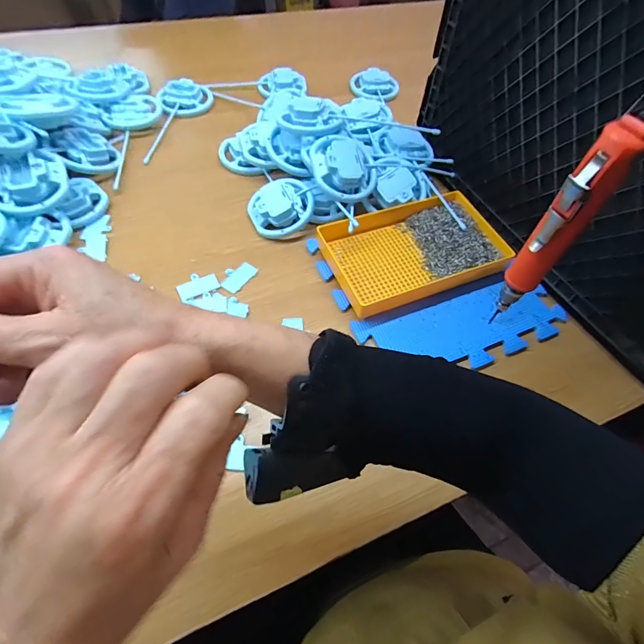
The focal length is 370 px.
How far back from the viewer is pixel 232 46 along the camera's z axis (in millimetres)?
1380

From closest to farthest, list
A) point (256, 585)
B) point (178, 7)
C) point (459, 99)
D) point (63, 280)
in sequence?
point (63, 280) < point (256, 585) < point (459, 99) < point (178, 7)

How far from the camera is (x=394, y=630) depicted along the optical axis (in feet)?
0.971

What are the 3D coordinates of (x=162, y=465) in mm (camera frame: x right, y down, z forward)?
(-52, 47, 122)

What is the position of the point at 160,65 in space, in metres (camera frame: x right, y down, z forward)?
(-0.584, -0.936, 1.424)

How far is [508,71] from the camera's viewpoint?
1.551 ft

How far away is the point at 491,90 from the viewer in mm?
507

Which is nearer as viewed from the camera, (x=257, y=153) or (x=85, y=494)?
(x=85, y=494)

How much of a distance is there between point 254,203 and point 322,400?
45.5 centimetres

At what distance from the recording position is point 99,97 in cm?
71.4

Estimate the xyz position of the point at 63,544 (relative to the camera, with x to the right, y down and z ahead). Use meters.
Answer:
(-0.078, 0.068, 0.113)

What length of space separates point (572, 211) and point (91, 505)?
0.351m

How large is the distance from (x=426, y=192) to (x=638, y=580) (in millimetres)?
556

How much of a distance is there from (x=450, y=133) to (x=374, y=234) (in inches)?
8.85

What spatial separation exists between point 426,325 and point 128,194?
20.17 inches

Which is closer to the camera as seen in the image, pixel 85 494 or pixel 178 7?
pixel 85 494

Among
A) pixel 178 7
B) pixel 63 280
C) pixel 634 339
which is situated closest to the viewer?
pixel 63 280

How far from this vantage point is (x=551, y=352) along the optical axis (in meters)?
0.481

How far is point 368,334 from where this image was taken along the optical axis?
47.1 cm

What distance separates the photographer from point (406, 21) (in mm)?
1052

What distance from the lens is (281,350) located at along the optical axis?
20.0cm

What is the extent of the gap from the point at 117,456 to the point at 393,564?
42.1cm

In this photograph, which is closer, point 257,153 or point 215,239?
point 215,239
